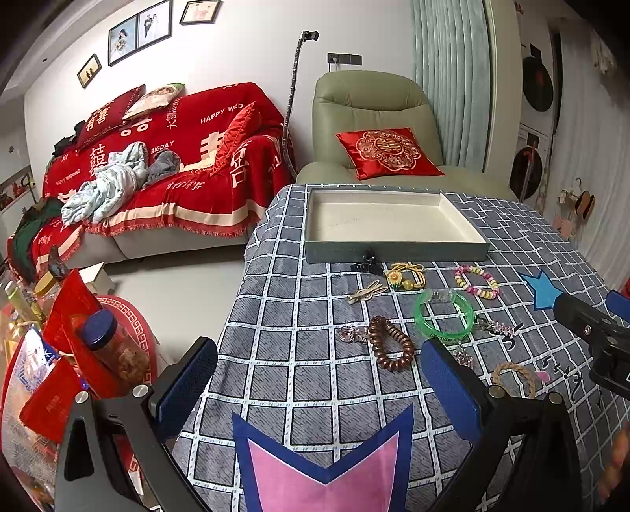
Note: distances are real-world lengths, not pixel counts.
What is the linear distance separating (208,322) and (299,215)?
0.76m

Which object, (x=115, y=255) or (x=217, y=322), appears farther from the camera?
(x=115, y=255)

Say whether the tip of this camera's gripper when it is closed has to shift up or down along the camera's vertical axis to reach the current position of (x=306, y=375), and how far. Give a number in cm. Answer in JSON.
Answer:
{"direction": "down", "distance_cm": 6.5}

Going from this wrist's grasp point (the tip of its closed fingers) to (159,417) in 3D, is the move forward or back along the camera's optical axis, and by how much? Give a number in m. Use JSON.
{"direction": "back", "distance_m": 0.076}

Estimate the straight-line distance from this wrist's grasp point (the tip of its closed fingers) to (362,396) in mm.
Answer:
104

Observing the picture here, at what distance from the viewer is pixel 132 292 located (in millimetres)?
1100

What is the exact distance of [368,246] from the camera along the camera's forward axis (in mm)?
321

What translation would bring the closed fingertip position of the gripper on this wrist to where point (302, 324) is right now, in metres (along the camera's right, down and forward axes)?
(-0.017, 0.026, 0.131)

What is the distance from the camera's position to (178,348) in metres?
0.86

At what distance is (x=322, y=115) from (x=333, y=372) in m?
1.35

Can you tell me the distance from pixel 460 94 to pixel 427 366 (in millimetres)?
1561

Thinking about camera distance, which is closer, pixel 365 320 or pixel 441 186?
pixel 365 320

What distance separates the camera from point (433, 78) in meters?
1.13

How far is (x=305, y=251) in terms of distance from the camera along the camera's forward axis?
330mm

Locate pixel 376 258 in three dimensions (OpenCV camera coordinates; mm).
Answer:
(82, -15, 334)

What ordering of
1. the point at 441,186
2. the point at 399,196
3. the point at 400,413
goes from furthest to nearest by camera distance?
the point at 441,186 → the point at 399,196 → the point at 400,413

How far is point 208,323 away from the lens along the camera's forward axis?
972 mm

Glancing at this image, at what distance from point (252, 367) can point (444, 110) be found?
1682 mm

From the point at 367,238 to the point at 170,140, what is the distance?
1.60m

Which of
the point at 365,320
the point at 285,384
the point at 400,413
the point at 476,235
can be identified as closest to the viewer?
the point at 400,413

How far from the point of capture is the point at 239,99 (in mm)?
1225

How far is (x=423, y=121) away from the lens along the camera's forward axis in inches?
46.19

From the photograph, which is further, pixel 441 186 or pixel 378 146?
pixel 378 146

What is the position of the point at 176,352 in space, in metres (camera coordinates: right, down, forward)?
(-0.584, 0.345, 0.843)

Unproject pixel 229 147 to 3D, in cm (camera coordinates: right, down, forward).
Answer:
(-41.9, -57.7, 99.4)

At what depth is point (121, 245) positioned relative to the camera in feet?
3.38

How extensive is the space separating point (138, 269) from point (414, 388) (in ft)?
5.39
